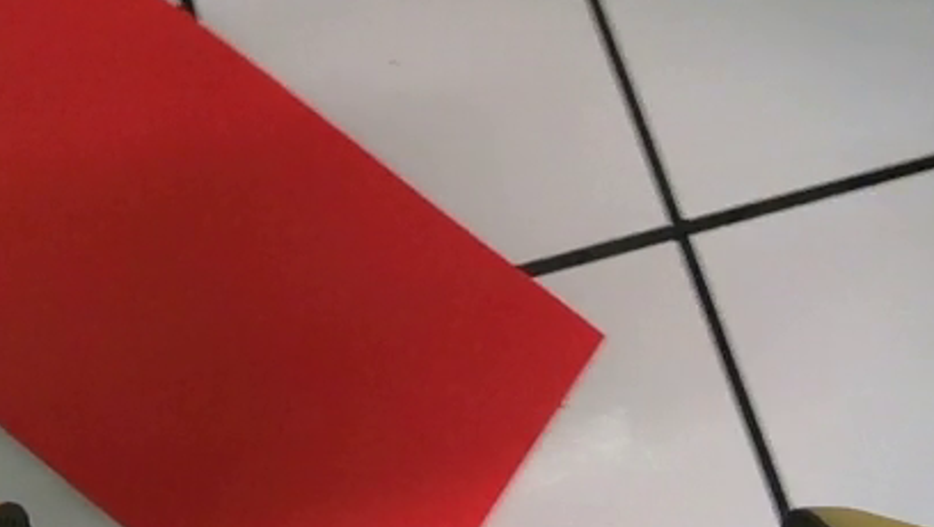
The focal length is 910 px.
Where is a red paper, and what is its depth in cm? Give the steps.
Pixel: (138, 253)
Opposite edges: (7, 428), (282, 88)
Span in pixels = √((282 − 7)² + (428 − 88)²) = 437 px
Real span ≈ 9.6 cm
Depth = focal length × real span / span in pixels = 910 × 9.6 / 437 = 20.0 cm
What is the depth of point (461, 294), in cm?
20.6
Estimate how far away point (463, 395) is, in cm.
20.0
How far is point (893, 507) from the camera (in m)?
0.20
